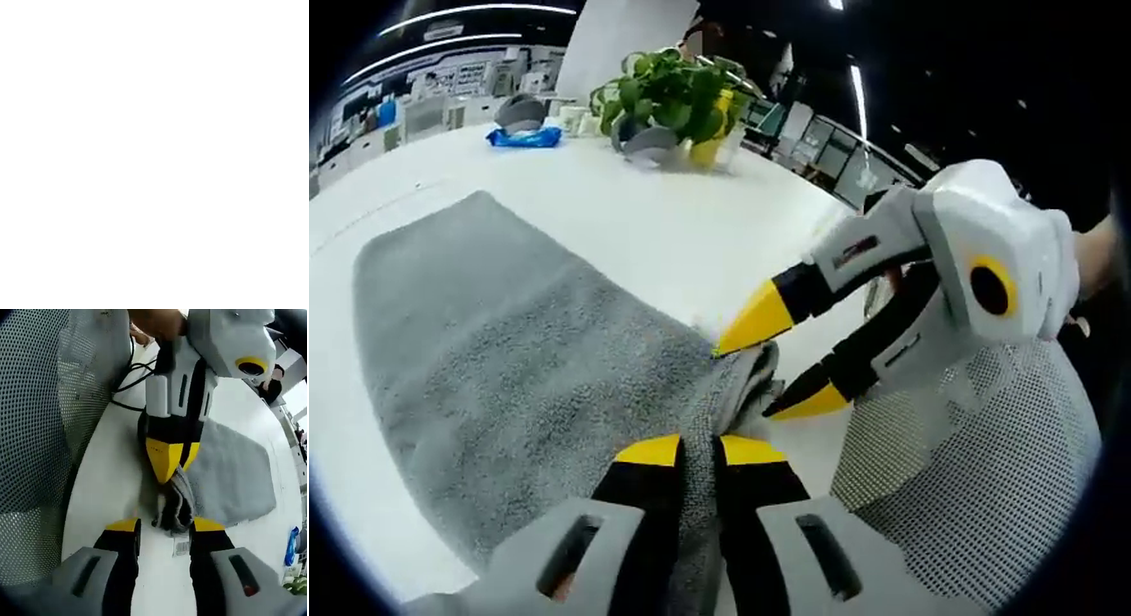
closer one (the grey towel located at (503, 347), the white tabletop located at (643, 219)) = the grey towel
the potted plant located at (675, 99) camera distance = 436 millimetres
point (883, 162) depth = 4179 millimetres
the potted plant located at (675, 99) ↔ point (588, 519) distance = 630 millimetres
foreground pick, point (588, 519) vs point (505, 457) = point (588, 519)
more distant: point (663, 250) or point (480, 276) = point (663, 250)
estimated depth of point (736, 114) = 536 millimetres
